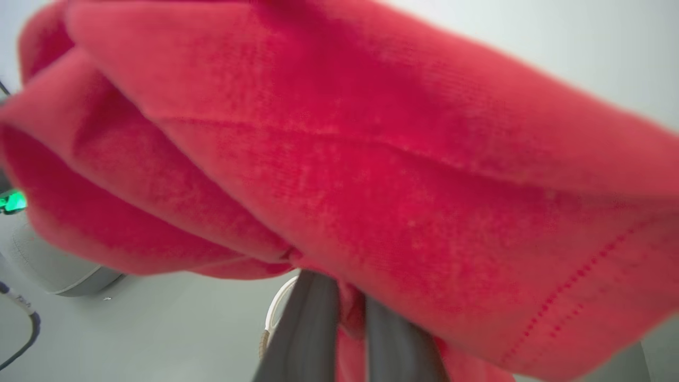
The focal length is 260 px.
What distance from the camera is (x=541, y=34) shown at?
0.36 m

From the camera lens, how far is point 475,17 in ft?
1.30

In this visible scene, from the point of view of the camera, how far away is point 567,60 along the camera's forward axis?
36.3 centimetres

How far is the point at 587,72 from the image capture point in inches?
14.17

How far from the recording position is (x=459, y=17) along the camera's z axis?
40.8 centimetres
